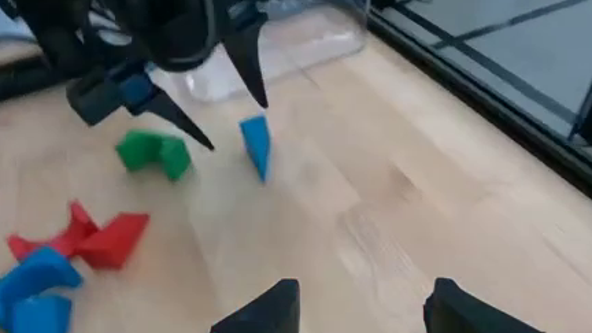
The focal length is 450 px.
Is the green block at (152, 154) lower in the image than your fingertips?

No.

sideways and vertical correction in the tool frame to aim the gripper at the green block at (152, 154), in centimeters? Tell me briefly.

Go 18.0 cm left and 3.8 cm down.

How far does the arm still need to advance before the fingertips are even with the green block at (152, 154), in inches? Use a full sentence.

Depth-wise, along the approach, the green block at (152, 154) lies in front of the fingers by 12.9 in.

